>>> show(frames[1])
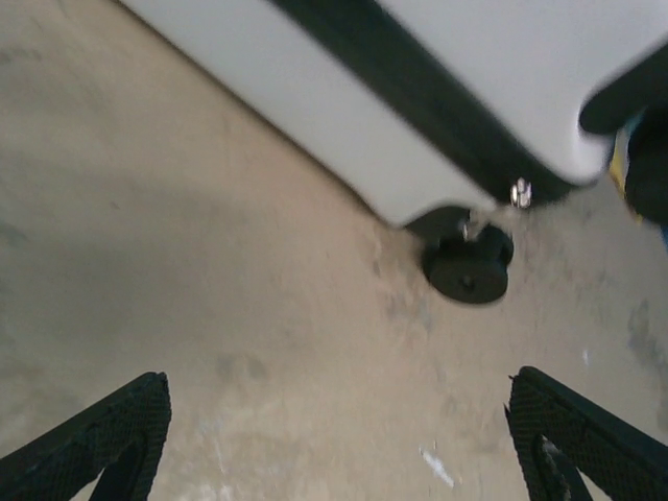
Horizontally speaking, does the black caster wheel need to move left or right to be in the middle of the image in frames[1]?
Left
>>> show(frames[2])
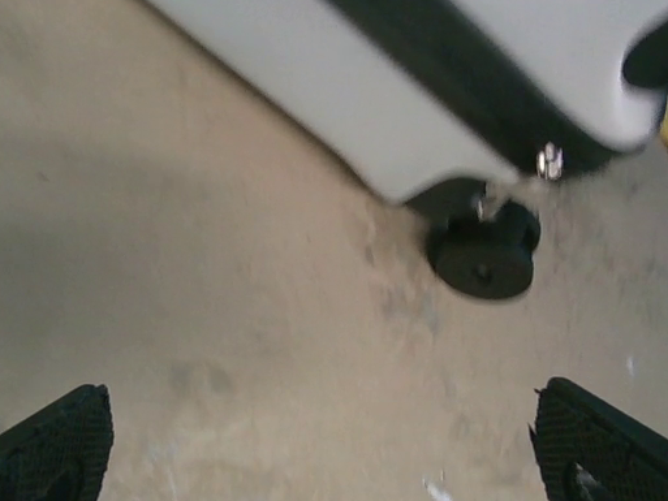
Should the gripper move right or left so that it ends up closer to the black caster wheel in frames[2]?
Right
